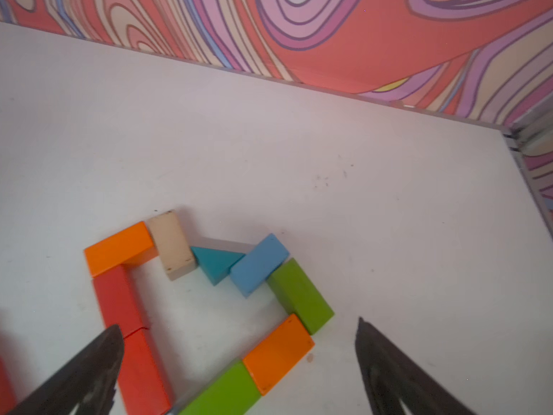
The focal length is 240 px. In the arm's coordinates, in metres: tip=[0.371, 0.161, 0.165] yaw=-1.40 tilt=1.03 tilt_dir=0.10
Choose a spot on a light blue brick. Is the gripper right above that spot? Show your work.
Light blue brick: pixel (259, 264)
Where the gripper would land: (227, 352)
Offset right in the image ≈ 0.027 m
Offset up in the image ≈ 0.070 m
Image right, in the arm's axes = (cos(yaw), sin(yaw)) = (cos(-1.40), sin(-1.40)) = (0.170, -0.985)
Image up, in the arm's axes = (-sin(yaw), cos(yaw)) = (0.985, 0.170)
Move = offset right · image right + offset up · image up = 0.027 · (0.170, -0.985) + 0.070 · (0.985, 0.170) = (0.074, -0.015) m
Goal = tip + move = (0.371, 0.161) + (0.074, -0.015) = (0.445, 0.146) m
Distance to move = √(0.074² + (-0.015)²) = 0.076 m
Lined up (within 0.02 m)? 0.076 ≥ 0.02, so no
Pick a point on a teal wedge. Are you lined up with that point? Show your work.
Teal wedge: pixel (215, 262)
Where the gripper would land: (227, 352)
Offset right in the image ≈ -0.016 m
Offset up in the image ≈ 0.070 m
Image right, in the arm's axes = (cos(yaw), sin(yaw)) = (cos(-1.40), sin(-1.40)) = (0.170, -0.985)
Image up, in the arm's axes = (-sin(yaw), cos(yaw)) = (0.985, 0.170)
Move = offset right · image right + offset up · image up = -0.016 · (0.170, -0.985) + 0.070 · (0.985, 0.170) = (0.066, 0.028) m
Goal = tip + move = (0.371, 0.161) + (0.066, 0.028) = (0.437, 0.189) m
Distance to move = √(0.066² + 0.028²) = 0.072 m
Lined up (within 0.02 m)? 0.072 ≥ 0.02, so no
